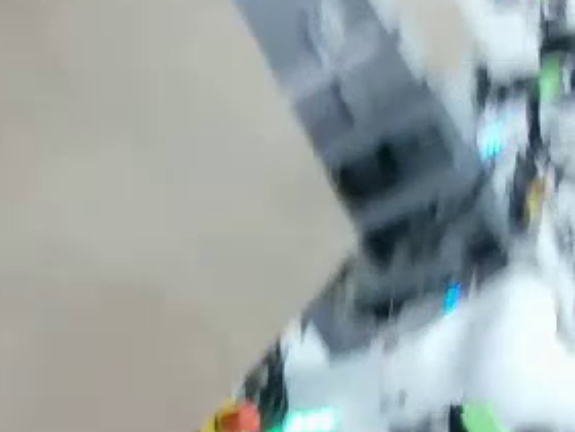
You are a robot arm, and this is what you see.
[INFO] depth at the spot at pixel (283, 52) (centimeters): 343.2
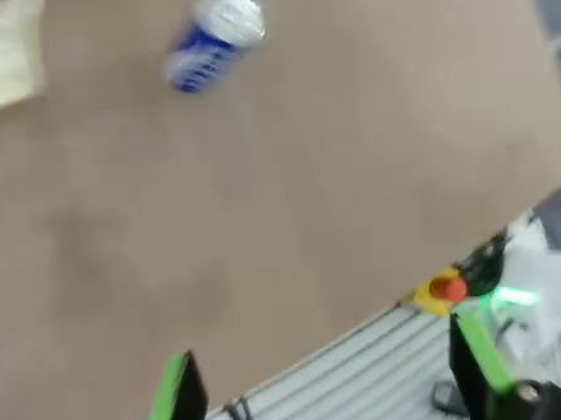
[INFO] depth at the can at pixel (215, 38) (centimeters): 32.3
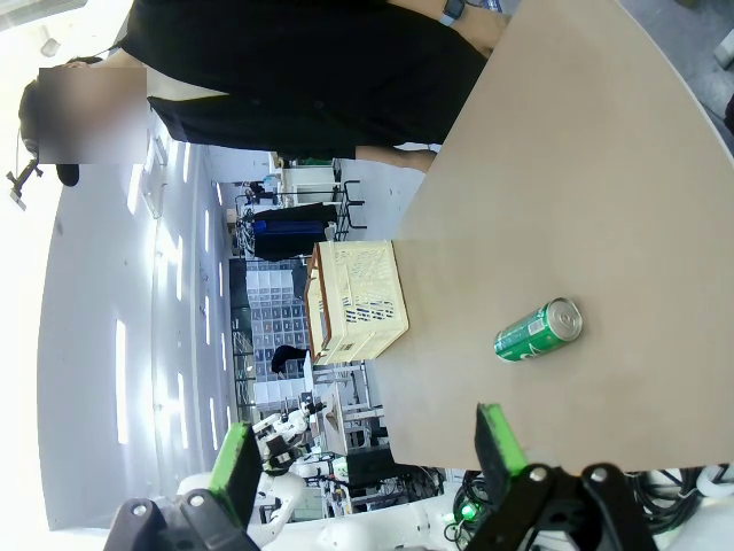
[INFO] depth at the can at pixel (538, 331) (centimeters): 46.0
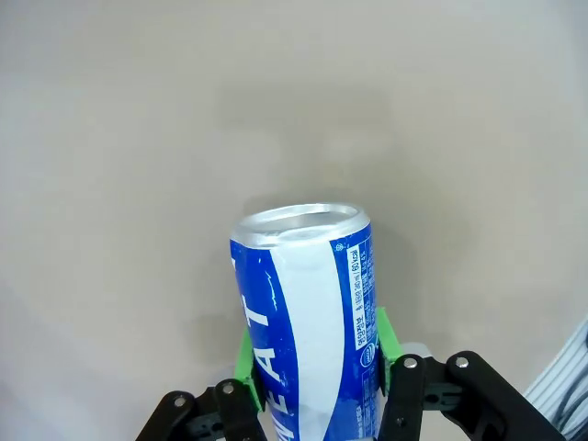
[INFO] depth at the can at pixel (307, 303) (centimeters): 10.0
